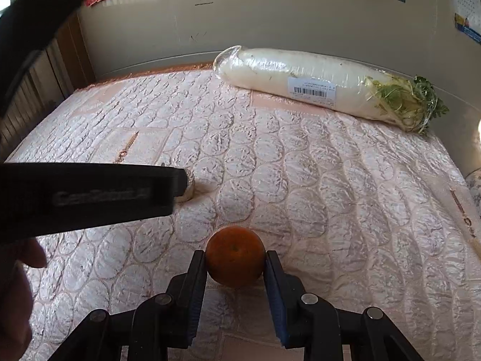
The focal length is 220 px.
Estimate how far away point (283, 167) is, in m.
0.19
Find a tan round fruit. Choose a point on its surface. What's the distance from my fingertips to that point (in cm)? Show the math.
Where the fingertips would meet: at (232, 262), depth ≈ 12.9 cm
Tan round fruit: at (234, 250), depth ≈ 10.9 cm
Ahead = object depth - fingertip depth = 10.9 - 12.9 = -2.0 cm
Right of the fingertips ≈ 0.1 cm
Down from the fingertips ≈ -1.2 cm
Distance = sqrt(ahead^2 + right^2 + down^2) = sqrt((-2.0)^2 + 0.1^2 + (-1.2)^2) = 2.3 cm
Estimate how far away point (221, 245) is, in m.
0.11
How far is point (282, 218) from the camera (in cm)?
15.6
